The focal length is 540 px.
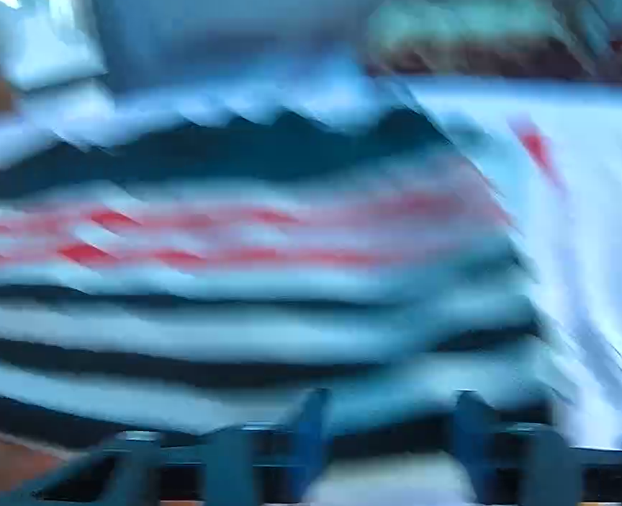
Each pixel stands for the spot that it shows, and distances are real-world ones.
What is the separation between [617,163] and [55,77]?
3.99 meters

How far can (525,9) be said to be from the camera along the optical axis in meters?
1.17

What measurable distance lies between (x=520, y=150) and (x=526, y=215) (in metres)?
0.08

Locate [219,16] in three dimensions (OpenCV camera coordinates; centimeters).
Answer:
(-35.0, -84.1, 178.0)

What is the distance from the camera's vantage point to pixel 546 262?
0.25m

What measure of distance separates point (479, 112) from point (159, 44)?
174.1cm

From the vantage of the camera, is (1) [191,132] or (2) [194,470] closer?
(2) [194,470]

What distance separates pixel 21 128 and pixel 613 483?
63.6 cm

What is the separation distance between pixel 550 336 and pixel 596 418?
43 millimetres

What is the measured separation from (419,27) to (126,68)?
109.7cm

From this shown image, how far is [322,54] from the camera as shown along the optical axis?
4.704ft

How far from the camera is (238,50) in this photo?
5.183 feet

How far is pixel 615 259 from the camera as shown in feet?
0.80

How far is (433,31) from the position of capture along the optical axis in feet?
3.68

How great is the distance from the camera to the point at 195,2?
5.789ft

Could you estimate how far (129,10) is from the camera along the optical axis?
5.505 feet

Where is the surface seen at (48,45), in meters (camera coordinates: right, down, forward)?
(-1.982, -1.514, 3.404)

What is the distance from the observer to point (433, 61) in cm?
114.5

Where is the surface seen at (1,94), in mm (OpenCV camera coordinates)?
(-1510, -755, 2178)
